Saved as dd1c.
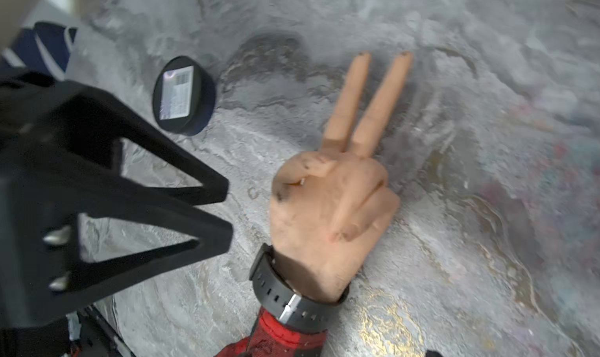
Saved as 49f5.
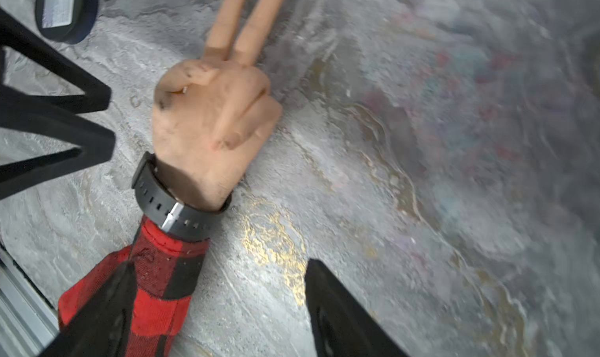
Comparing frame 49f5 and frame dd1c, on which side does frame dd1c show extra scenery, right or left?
left
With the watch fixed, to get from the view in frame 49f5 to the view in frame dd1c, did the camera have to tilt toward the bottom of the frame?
no
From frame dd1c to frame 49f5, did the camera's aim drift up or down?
down
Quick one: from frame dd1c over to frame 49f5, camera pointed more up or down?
down
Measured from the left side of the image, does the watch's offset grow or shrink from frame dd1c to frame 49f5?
shrink
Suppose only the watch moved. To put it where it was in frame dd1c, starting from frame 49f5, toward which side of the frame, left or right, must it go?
right
